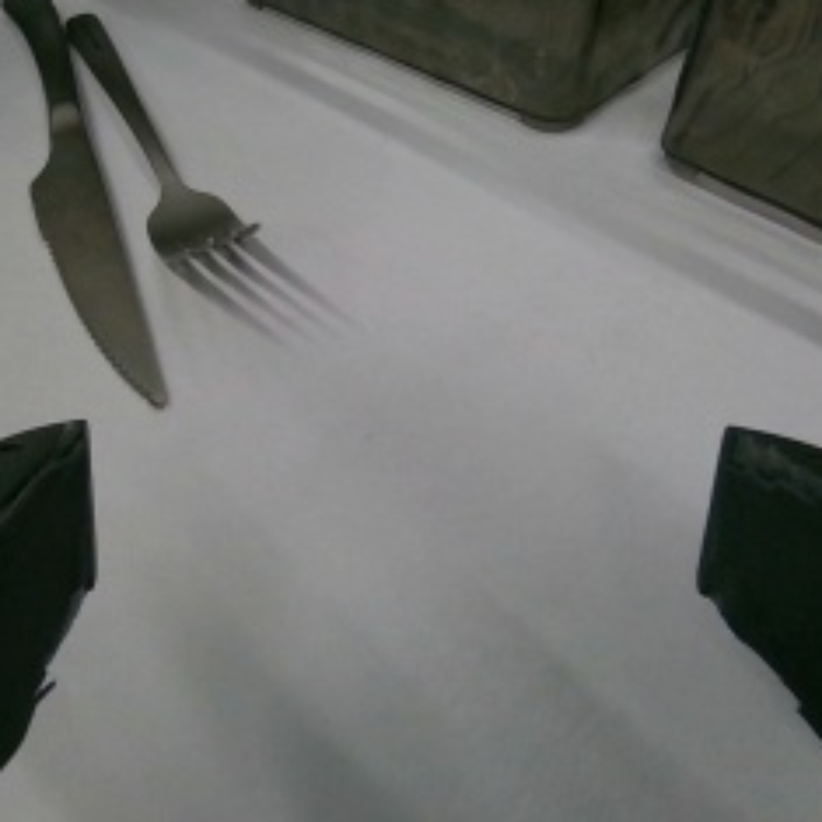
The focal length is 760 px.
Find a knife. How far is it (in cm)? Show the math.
Location: (71, 201)
Endpoints: (35, 214), (106, 194)
Size in pixels = √((106 - 35)² + (214 - 194)²) = 74 px
Actual size ≈ 2.1 cm
Distance from the camera = focal length · actual size / size in pixels = 760 · 2.1 / 74 = 21.6 cm
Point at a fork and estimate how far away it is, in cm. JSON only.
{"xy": [194, 229], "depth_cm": 20.0}
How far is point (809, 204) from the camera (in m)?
0.175
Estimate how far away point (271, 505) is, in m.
0.148
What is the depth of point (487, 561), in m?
0.136
